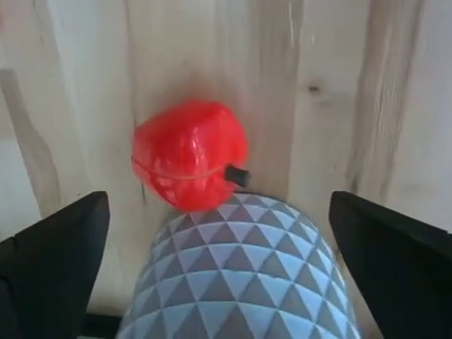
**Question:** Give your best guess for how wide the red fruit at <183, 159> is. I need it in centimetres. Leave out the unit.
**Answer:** 5.6

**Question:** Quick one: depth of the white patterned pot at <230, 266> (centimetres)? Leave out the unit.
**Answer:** 16.0

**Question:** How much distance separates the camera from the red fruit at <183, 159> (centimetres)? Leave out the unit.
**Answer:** 16.2

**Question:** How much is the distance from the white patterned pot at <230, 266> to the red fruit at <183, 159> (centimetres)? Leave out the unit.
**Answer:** 5.4

